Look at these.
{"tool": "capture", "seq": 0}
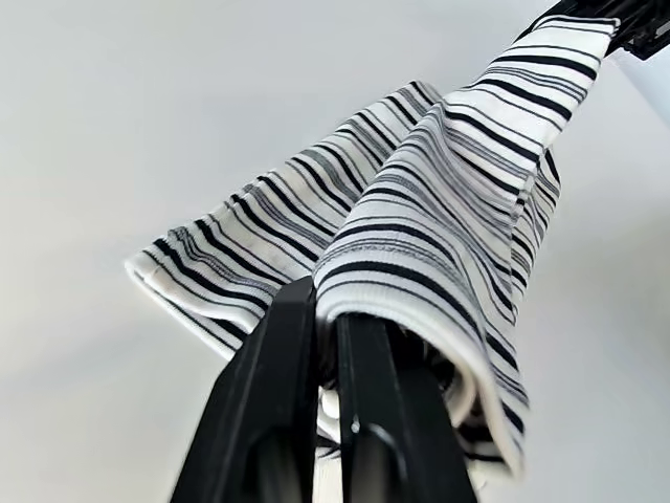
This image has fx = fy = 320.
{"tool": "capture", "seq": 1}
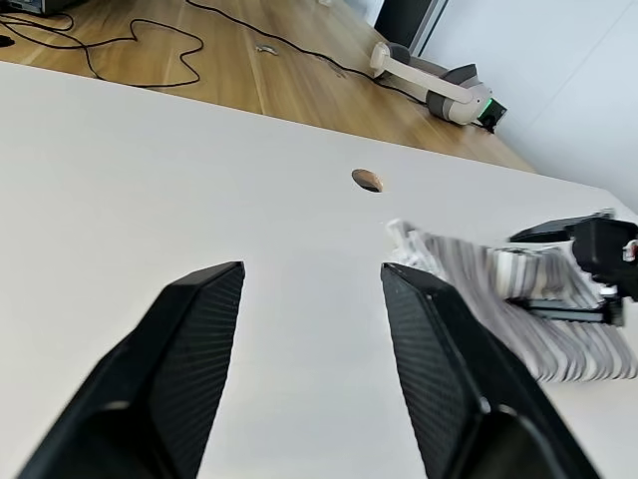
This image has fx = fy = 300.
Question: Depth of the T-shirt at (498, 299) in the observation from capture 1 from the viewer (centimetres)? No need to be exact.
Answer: 30 centimeters.

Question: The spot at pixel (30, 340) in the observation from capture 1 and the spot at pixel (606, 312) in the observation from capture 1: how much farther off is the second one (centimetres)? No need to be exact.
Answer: 11 centimeters.

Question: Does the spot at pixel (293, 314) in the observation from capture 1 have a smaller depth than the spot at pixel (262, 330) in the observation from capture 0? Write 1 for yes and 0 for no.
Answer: 0

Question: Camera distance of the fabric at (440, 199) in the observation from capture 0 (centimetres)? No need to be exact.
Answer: 13 centimeters.

